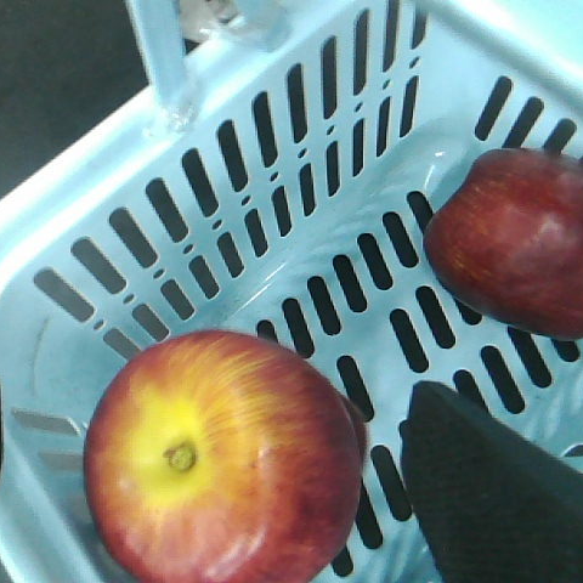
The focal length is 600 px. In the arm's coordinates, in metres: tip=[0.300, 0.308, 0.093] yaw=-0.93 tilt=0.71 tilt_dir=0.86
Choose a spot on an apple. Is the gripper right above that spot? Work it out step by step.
Apple: at (226, 450)
Going straight down, the gripper lands at: (235, 432)
Error right in the image ≈ -0.002 m
Error up in the image ≈ -0.005 m
Image right, in the arm's axes = (cos(yaw), sin(yaw)) = (cos(-0.93), sin(-0.93)) = (0.598, -0.802)
Image up, in the arm's axes = (-sin(yaw), cos(yaw)) = (0.802, 0.598)
Move = error right × image right + error up × image up = -0.002 × (0.598, -0.802) + (-0.005) × (0.802, 0.598) = (-0.005, -0.001) m
Target = tip + move = (0.300, 0.308) + (-0.005, -0.001) = (0.295, 0.307) m
Distance to move = √((-0.005)² + (-0.001)²) = 0.005 m
Lined up (within 0.02 m)? 0.005 < 0.02, so yes
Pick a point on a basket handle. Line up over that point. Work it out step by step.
Basket handle: at (259, 23)
Going straight down, the gripper lands at: (235, 432)
Error right in the image ≈ 0.010 m
Error up in the image ≈ 0.119 m
Image right, in the arm's axes = (cos(yaw), sin(yaw)) = (cos(-0.93), sin(-0.93)) = (0.598, -0.802)
Image up, in the arm's axes = (-sin(yaw), cos(yaw)) = (0.802, 0.598)
Move = error right × image right + error up × image up = 0.010 × (0.598, -0.802) + 0.119 × (0.802, 0.598) = (0.101, 0.063) m
Target = tip + move = (0.300, 0.308) + (0.101, 0.063) = (0.401, 0.371) m
Distance to move = √(0.101² + 0.063²) = 0.119 m
Already lined up (within 0.02 m)? 0.119 ≥ 0.02, so no
